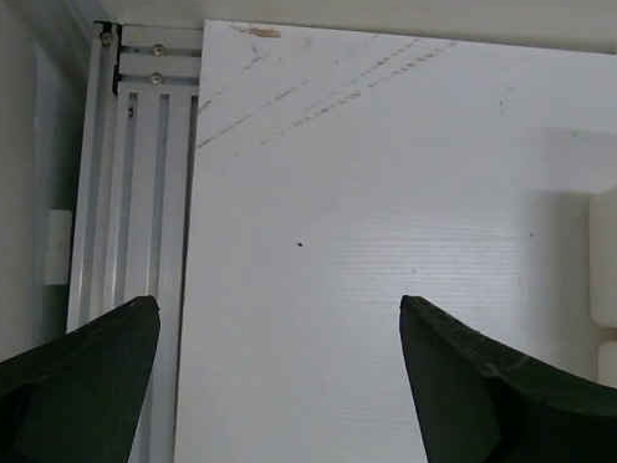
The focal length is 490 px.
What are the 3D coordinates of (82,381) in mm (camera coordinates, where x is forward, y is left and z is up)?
(95, 46, -30)

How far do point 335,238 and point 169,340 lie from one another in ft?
0.565

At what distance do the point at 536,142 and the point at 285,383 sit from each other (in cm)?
33.4

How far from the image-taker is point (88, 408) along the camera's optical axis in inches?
3.87

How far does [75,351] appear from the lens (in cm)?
9.6

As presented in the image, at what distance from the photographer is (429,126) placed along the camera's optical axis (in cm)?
47.4

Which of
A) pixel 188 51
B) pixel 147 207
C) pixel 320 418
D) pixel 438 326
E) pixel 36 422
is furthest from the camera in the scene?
pixel 188 51

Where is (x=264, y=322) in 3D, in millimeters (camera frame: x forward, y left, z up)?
(421, 39, -80)

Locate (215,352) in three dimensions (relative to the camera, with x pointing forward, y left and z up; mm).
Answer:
(412, 80, -104)

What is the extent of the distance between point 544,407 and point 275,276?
0.371 metres

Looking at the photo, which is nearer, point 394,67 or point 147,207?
point 147,207

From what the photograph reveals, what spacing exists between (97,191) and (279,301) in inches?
7.89

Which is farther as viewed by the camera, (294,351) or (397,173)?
(397,173)

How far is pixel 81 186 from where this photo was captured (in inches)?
17.90

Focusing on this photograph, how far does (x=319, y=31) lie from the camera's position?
18.89 inches

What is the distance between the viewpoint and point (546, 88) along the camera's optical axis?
19.53 inches

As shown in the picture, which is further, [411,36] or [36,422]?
[411,36]

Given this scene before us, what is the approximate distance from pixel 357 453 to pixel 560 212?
296 mm

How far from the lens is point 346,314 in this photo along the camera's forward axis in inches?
16.96

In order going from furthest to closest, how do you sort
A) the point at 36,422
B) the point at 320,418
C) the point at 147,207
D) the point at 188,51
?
the point at 188,51
the point at 147,207
the point at 320,418
the point at 36,422

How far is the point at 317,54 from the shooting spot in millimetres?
475

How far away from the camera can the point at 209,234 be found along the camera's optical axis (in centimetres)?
43.0

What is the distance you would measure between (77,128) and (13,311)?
0.737 ft
